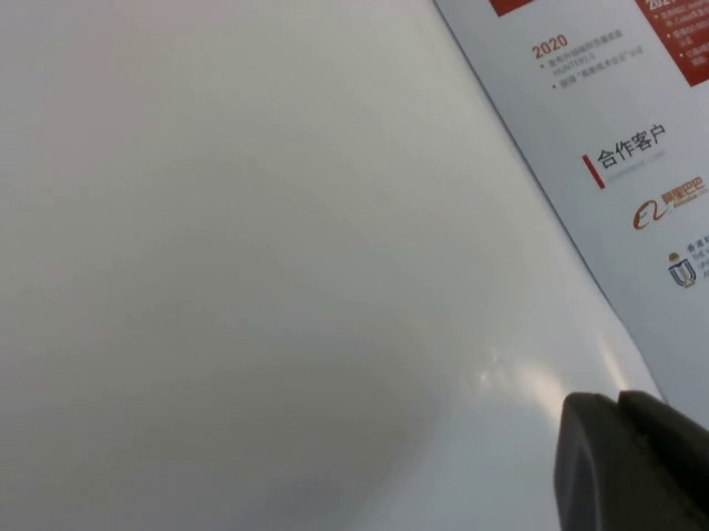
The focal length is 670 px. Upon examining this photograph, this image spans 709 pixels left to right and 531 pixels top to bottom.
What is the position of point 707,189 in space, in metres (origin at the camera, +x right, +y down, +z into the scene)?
(0.114, -0.027, 0.216)

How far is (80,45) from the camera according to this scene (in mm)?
202

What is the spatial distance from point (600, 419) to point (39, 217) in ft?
0.524

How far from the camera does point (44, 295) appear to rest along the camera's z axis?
18.6 cm

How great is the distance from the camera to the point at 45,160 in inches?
7.69

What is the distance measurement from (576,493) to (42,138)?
17.2 centimetres

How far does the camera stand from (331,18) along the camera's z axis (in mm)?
208

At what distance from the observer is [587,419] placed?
0.328 feet

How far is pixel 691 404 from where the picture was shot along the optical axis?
0.205 m

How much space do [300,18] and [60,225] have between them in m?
0.095

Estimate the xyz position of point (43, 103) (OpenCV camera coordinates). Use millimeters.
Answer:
(-90, -50, 198)

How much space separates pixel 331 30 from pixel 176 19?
4.7 centimetres

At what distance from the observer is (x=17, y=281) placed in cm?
18.6

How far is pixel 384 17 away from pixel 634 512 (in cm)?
17.4

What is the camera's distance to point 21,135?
19.6cm

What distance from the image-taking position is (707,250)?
0.213m

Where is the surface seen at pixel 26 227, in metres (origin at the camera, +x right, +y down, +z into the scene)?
(-0.091, -0.013, 0.190)
